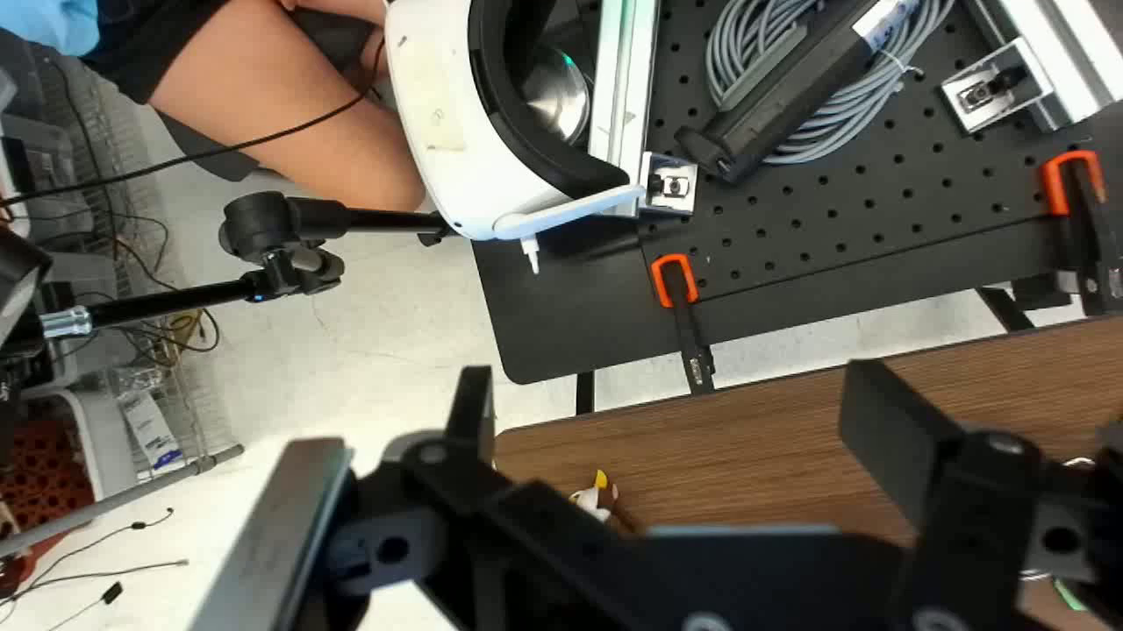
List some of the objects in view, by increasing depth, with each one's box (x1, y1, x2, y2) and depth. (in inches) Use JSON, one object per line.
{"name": "black jointed mounting arm", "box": [0, 192, 450, 358], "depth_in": 13.2}
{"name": "white VR headset", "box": [386, 0, 684, 273], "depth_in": 14.9}
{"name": "black plastic bar", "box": [676, 0, 874, 183], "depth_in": 16.5}
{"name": "metal bracket", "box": [941, 38, 1055, 134], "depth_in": 17.3}
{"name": "black perforated board", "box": [640, 0, 1096, 300], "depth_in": 18.2}
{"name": "coiled gray cable", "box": [705, 0, 955, 165], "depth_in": 18.4}
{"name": "orange and black clamp", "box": [651, 254, 715, 394], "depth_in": 19.8}
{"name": "black perforated board", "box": [473, 0, 1123, 384], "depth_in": 21.3}
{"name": "clear plastic bin", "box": [0, 114, 94, 243], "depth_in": 56.7}
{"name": "clear plastic bin", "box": [25, 252, 136, 393], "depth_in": 57.7}

